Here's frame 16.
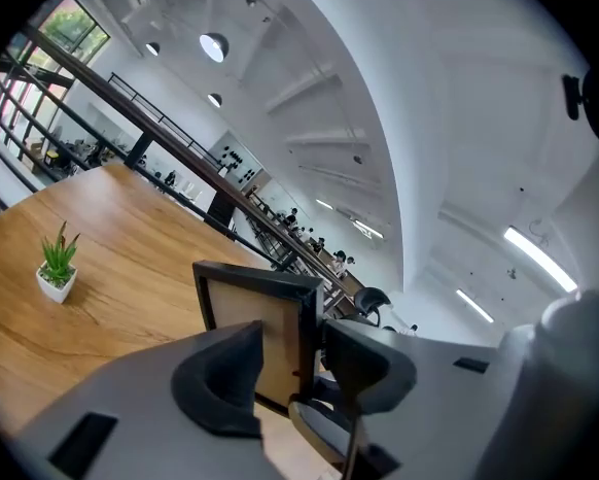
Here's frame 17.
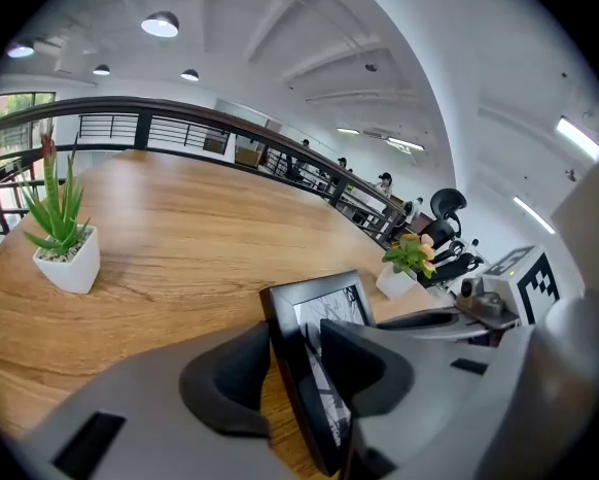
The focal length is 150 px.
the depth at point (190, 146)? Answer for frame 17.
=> I'd say 3.82 m.
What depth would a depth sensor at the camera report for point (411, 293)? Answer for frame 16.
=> 4.07 m or so.
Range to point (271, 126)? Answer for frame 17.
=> Its depth is about 4.83 m.
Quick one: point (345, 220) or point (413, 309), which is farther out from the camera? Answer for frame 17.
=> That would be point (345, 220).
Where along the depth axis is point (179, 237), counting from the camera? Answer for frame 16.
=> Its depth is about 0.46 m.
